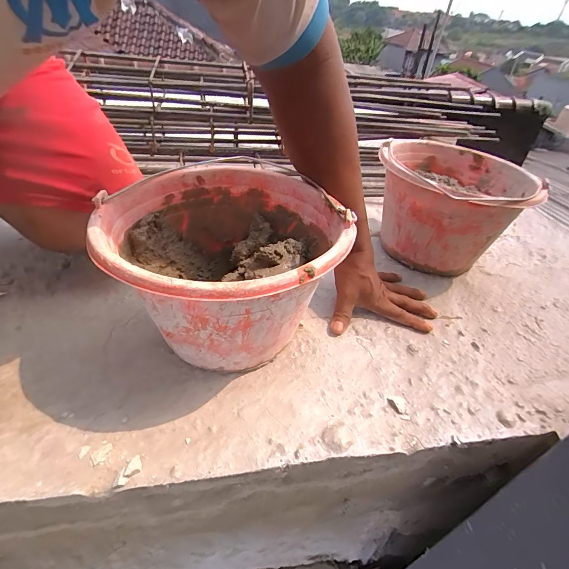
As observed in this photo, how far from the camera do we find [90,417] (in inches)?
13.51

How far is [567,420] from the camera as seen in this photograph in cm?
37.3

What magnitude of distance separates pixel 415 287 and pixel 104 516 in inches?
18.94

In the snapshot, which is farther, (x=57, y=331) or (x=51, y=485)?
(x=57, y=331)

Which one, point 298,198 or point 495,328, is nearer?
point 298,198

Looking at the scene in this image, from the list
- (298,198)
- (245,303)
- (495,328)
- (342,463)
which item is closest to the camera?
(245,303)

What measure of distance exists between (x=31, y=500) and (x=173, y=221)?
30.7 cm

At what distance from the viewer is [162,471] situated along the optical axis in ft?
0.997

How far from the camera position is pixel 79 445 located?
1.043ft

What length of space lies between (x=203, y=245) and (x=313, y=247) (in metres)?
0.151

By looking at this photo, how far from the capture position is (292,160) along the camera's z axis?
1.379 ft

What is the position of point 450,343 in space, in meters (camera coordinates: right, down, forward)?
(0.219, 0.078, 0.449)

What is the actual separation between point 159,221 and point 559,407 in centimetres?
51.6

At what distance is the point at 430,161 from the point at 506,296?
29.7 cm

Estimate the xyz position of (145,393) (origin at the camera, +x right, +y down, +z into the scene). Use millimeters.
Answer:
(-146, 115, 366)

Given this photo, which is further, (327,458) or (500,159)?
(500,159)

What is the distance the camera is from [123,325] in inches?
17.60

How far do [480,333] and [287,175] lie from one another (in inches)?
13.43

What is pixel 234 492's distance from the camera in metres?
0.333

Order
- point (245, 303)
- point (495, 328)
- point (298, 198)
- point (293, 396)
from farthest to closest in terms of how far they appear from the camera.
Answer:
point (495, 328)
point (298, 198)
point (293, 396)
point (245, 303)

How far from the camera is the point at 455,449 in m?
0.339

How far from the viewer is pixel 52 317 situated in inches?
17.65

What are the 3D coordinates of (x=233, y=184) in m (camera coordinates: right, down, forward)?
(-0.067, -0.132, 0.451)
